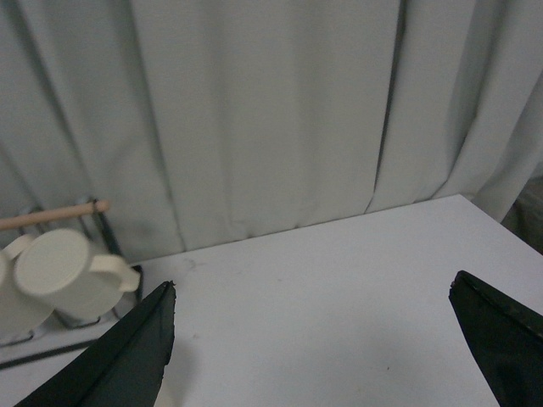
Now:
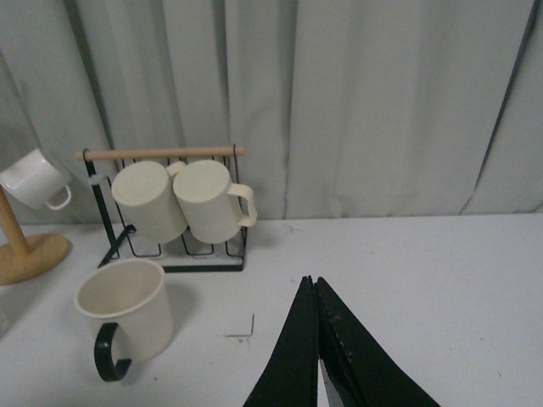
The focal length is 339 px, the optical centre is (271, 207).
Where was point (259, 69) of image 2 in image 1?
[106, 107]
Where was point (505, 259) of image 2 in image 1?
[407, 261]
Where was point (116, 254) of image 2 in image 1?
out of view
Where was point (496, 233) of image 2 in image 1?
[399, 230]
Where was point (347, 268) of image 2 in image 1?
[254, 305]
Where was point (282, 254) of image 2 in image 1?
[184, 301]
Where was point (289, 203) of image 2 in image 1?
[186, 236]
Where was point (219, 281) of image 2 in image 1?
hidden
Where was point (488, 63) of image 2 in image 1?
[365, 71]
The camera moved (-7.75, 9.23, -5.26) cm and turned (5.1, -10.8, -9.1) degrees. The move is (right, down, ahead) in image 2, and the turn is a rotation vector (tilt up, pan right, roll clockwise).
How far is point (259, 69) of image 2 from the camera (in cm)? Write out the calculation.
Match in image 1: (106, 107)
Lens distortion: small
With the camera's turn undone = (106, 107) rotated by (-5.1, 10.8, 9.1) degrees = (195, 127)
Parallax in x = 195 − 259 = -64 px
Pixels from centre = 195 − 271 = -76 px
Depth = (focal length × move right − pixels from centre × move ahead) / parallax = (339 × (-7.75) − (-76) × (-5.26)) / (-64) = (-2627.25 − 399.76) / (-64) = -3027.01 / (-64) = 47.3 cm
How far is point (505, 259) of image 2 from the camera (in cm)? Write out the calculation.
Match in image 1: (407, 261)
Lens distortion: small
With the camera's turn undone = (407, 261) rotated by (-5.1, 10.8, 9.1) degrees = (478, 329)
Parallax in y = 329 − 259 = 70 px
Pixels from centre = 329 − 207 = 122 px
Depth = (focal length × move down − pixels from centre × move ahead) / parallax = (339 × 9.23 − 122 × (-5.26)) / 70 = (3128.97 − (-641.72)) / 70 = 3770.69 / 70 = 53.9 cm
